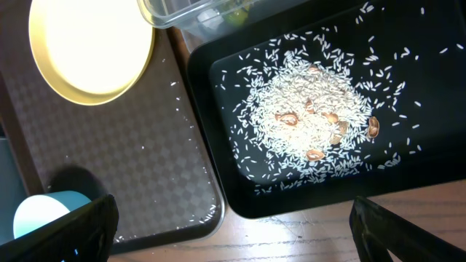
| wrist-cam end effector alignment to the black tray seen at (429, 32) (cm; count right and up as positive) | 18.5, 6.3 |
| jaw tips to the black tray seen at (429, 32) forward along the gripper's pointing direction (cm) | 16.6 |
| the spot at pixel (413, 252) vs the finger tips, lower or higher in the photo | lower |
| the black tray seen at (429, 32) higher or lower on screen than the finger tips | higher |
